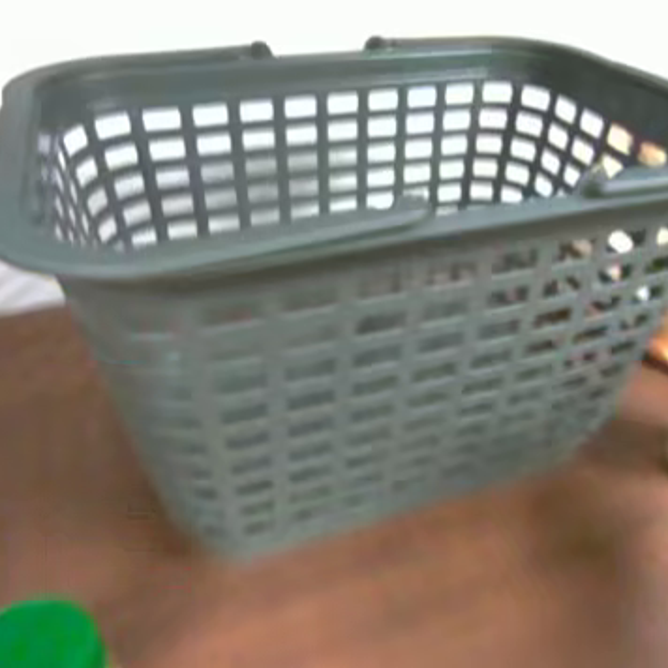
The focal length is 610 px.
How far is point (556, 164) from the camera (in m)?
0.80
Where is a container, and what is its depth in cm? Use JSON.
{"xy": [368, 241], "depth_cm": 24.3}
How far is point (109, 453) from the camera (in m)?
0.50
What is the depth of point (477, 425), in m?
0.40
